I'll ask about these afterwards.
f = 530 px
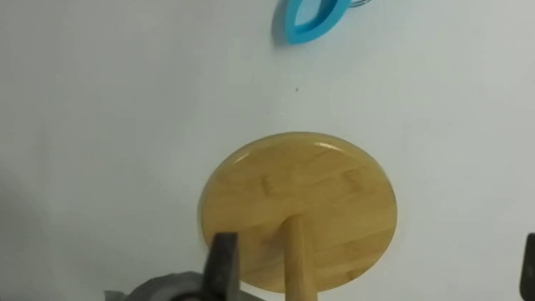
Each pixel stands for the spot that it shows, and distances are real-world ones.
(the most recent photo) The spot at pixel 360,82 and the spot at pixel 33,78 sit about 233 mm from each other.
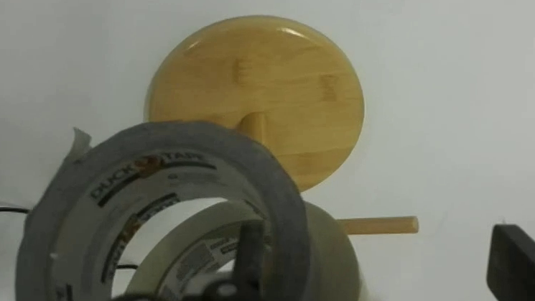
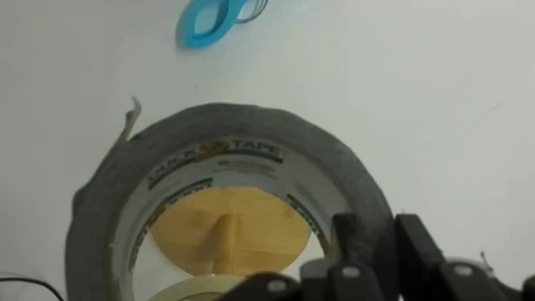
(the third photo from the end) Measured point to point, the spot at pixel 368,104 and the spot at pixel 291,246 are 121 mm apart.
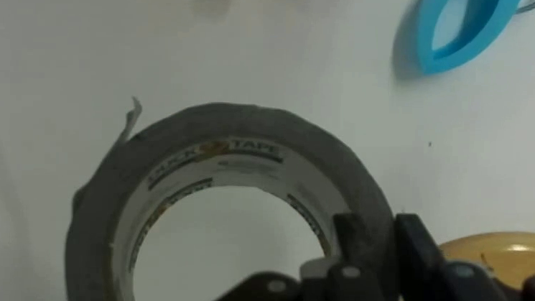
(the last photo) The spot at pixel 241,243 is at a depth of 299 mm.
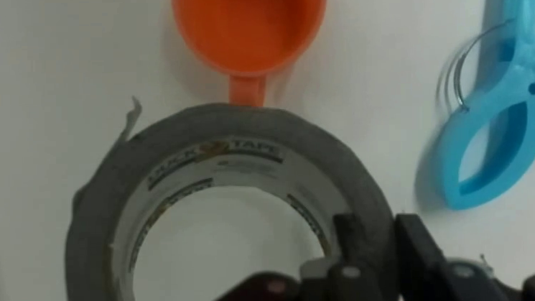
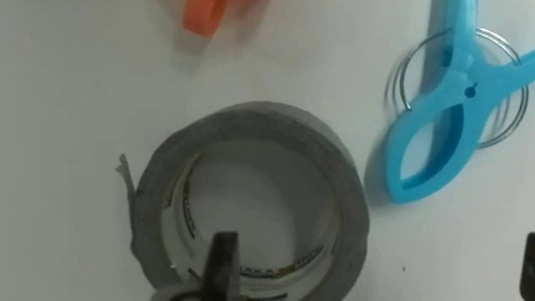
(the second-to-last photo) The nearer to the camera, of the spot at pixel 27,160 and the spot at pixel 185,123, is the spot at pixel 185,123.
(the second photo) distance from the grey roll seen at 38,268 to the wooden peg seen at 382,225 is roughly 365 mm
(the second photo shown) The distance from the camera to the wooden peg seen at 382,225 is 481 mm.
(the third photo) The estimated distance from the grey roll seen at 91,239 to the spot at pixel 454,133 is 398 mm.
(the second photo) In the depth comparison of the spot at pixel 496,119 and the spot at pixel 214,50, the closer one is the spot at pixel 214,50.
